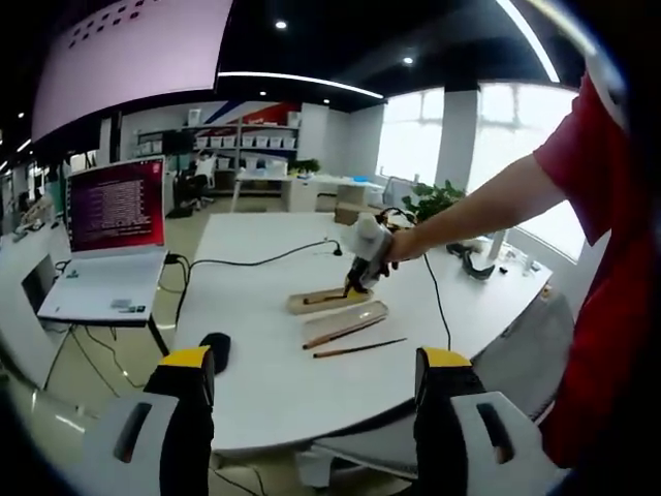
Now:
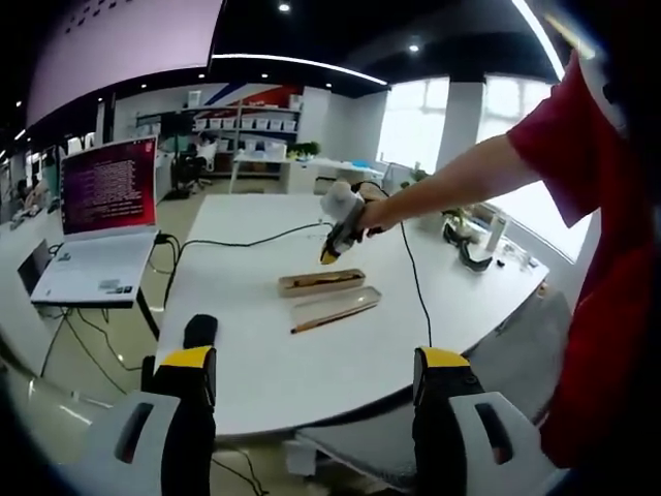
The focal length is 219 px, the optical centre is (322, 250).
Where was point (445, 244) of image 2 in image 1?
[448, 255]
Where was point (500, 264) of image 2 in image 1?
[503, 270]
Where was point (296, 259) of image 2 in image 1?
[305, 277]
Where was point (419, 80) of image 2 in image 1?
[415, 91]
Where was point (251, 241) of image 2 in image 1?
[259, 260]
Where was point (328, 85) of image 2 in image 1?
[326, 101]
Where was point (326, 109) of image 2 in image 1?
[325, 124]
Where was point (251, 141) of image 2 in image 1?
[252, 159]
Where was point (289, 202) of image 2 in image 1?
[294, 220]
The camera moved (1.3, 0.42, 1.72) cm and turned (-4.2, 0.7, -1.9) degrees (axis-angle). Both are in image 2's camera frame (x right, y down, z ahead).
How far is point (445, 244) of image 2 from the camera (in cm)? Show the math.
Match in image 1: (448, 255)
Lens distortion: too large to triangulate
Estimated depth ≈ 99.6 cm
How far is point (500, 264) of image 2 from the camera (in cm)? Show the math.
Match in image 1: (503, 270)
Lens distortion: too large to triangulate
Estimated depth ≈ 89.1 cm
